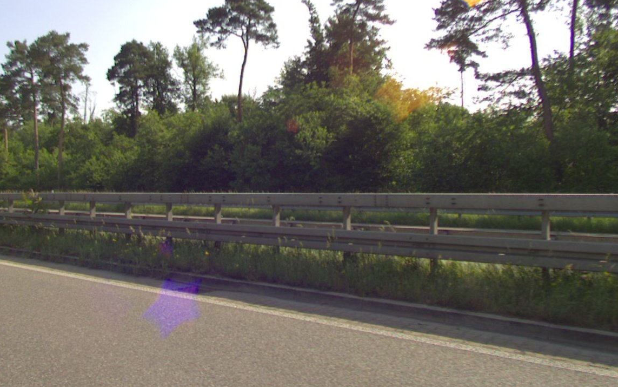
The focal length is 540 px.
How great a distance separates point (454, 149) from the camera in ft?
112

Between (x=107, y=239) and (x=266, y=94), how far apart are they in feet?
124

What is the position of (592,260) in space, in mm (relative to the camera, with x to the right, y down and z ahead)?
(2960, 683, 6301)

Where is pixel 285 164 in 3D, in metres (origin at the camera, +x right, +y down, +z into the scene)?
(-1.75, -1.96, 38.05)

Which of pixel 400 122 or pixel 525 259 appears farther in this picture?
pixel 400 122

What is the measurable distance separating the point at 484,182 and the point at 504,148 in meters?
2.09

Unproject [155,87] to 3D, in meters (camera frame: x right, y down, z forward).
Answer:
(-20.50, -13.81, 69.71)

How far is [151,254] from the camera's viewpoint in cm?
946

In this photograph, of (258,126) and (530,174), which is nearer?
(530,174)

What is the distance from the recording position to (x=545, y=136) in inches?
1501

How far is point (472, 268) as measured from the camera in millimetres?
7808

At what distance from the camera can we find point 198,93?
233ft

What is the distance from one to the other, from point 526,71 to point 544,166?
21.2 feet

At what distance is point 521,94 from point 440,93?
1316 cm

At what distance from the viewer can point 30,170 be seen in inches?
2582

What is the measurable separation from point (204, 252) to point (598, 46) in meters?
47.7

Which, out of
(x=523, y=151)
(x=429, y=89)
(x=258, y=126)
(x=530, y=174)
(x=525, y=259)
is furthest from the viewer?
(x=429, y=89)

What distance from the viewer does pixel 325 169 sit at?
1484 inches

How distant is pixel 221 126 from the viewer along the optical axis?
143ft

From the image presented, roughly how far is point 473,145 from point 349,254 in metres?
26.0

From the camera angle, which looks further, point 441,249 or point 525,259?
point 441,249

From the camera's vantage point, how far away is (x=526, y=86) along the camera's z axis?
114ft

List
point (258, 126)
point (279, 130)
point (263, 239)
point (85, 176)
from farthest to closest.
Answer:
point (85, 176) → point (258, 126) → point (279, 130) → point (263, 239)
